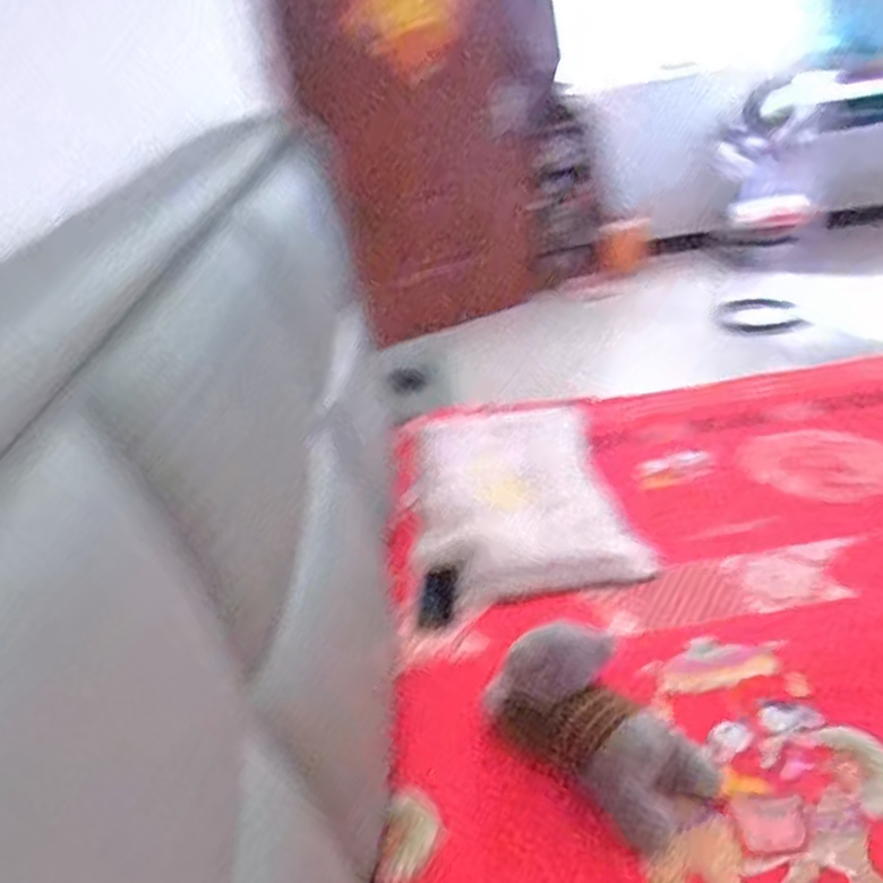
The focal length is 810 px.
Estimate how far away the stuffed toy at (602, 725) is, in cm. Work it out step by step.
Opposite edges: (516, 641), (677, 834)
Real size ≈ 31.7 cm
Apparent size = sqrt((677 - 516)^2 + (834 - 641)^2) = 251 px
Depth = focal length * real size / apparent size = 810 * 31.7 / 251 = 102.3 cm
